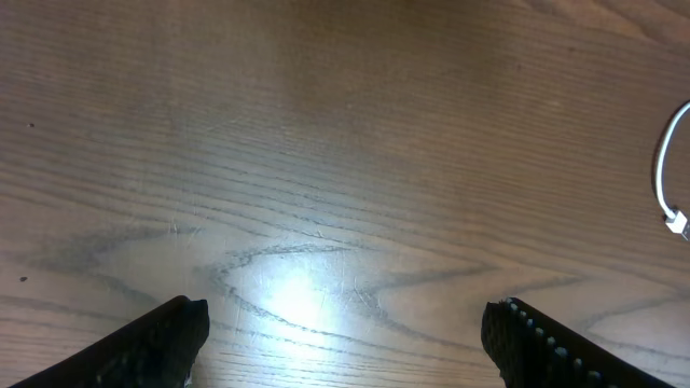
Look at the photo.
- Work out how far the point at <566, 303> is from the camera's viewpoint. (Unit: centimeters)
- 29.1 cm
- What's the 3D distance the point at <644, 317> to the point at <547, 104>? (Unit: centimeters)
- 22.0 cm
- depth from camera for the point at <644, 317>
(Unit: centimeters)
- 30.5 cm
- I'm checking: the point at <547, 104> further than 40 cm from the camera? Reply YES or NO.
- NO
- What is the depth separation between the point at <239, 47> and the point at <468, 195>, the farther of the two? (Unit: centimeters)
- 4.4 cm
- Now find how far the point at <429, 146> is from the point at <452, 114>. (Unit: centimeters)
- 2.6 cm
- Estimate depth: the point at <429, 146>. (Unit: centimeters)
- 24.1 cm
